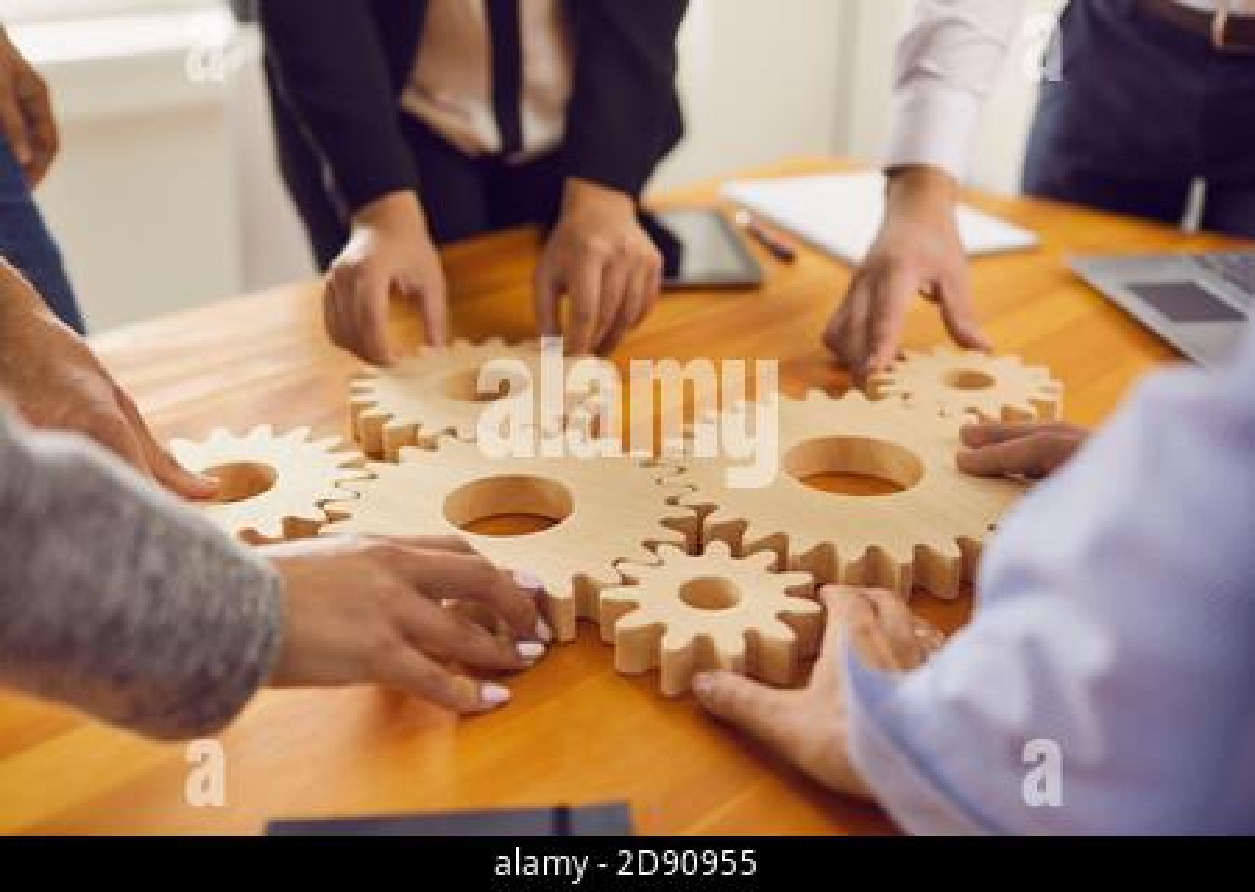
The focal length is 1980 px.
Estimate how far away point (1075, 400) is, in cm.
132.1
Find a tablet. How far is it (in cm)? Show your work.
Location: (701, 249)
Endpoints: (645, 221), (759, 280)
Size in pixels = √((759 − 645)² + (280 − 221)²) = 128 px
Real size ≈ 10.3 cm
Depth = focal length × real size ÷ size in pixels = 1980 × 10.3 ÷ 128 = 159.3 cm
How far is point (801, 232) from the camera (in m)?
1.627
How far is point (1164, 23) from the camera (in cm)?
155.3
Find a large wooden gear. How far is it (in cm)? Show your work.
Location: (857, 525)
Endpoints: (676, 480), (1008, 505)
Size in pixels = √((1008 − 676)² + (505 − 480)²) = 333 px
Real size ≈ 19.1 cm
Depth = focal length × real size ÷ size in pixels = 1980 × 19.1 ÷ 333 = 113.6 cm
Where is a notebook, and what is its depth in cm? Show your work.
Location: (854, 213)
Endpoints: (723, 193), (1036, 241)
Size in pixels = √((1036 − 723)² + (241 − 193)²) = 317 px
Real size ≈ 26.8 cm
Depth = focal length × real size ÷ size in pixels = 1980 × 26.8 ÷ 317 = 167.4 cm
